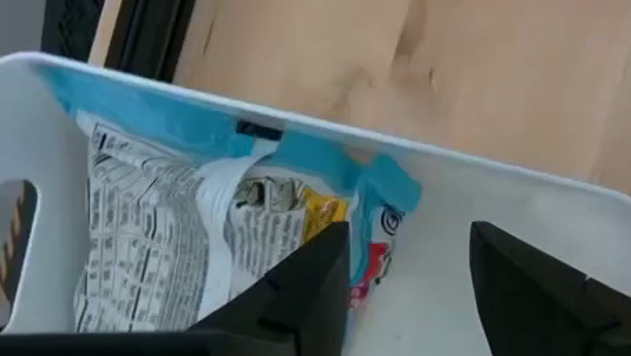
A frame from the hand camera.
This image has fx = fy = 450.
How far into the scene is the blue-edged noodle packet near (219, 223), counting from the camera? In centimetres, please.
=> About 12.8 cm from the camera.
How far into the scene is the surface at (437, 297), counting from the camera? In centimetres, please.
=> About 17.3 cm from the camera.
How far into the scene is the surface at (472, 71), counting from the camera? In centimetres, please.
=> About 17.1 cm from the camera.
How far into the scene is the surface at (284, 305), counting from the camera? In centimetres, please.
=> About 6.7 cm from the camera.
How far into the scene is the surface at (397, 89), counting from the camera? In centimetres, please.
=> About 18.0 cm from the camera.
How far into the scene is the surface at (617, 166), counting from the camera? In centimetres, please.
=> About 15.5 cm from the camera.
